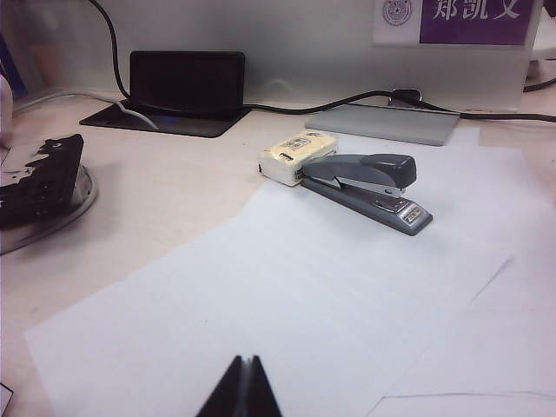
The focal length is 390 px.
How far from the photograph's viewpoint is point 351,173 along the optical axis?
36.6 cm

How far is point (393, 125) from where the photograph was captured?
1.684 feet

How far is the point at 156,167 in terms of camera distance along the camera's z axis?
491 mm

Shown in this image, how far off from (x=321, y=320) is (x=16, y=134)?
61.6cm

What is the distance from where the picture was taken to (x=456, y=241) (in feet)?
1.06

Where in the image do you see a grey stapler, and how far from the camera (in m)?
(369, 188), 0.358 m

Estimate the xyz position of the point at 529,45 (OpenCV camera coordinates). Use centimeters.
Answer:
(29.3, -19.2, 47.0)

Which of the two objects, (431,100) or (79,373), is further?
(431,100)

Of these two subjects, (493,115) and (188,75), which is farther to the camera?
(188,75)

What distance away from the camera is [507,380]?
0.737ft

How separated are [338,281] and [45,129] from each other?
0.58m

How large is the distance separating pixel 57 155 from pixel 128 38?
0.36 meters

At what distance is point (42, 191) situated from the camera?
36.6 centimetres

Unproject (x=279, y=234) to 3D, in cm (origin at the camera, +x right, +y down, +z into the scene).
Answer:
(-0.3, 2.4, 35.6)

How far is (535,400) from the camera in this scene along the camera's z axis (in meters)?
0.21

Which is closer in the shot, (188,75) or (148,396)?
(148,396)

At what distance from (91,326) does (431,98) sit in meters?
0.50

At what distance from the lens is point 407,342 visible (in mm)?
251
